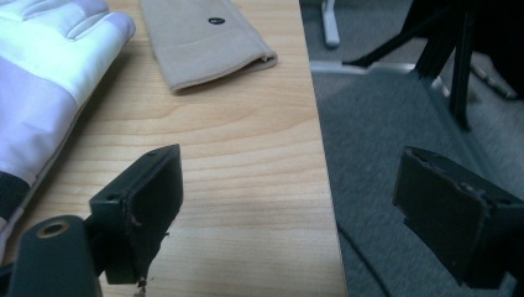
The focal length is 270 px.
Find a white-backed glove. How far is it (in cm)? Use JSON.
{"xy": [50, 74], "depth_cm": 14.2}
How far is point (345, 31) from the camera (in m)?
1.67
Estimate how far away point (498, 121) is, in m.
1.10
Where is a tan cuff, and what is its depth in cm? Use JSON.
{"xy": [204, 47], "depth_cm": 21.2}
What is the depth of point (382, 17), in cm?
181.5
